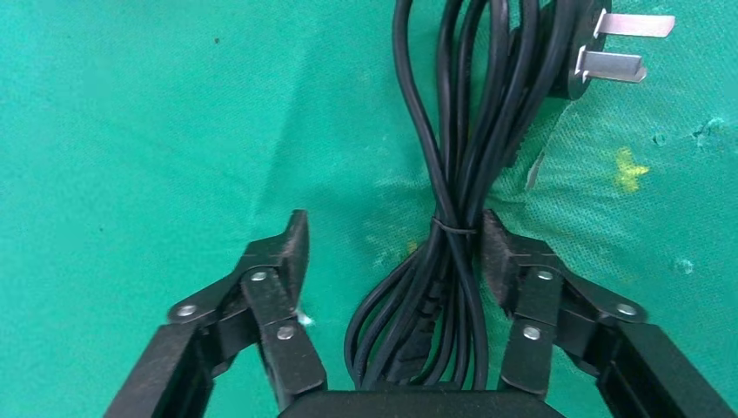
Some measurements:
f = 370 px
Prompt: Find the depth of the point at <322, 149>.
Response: 18.4 centimetres, roughly.

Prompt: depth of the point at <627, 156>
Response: About 15.3 centimetres from the camera.

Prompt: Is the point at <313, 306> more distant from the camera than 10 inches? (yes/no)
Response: no

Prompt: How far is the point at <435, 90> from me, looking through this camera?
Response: I'd say 16.7 centimetres.

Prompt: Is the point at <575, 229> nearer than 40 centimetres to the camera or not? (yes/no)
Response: yes

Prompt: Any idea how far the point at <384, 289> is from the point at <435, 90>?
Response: The distance is about 9.3 centimetres.

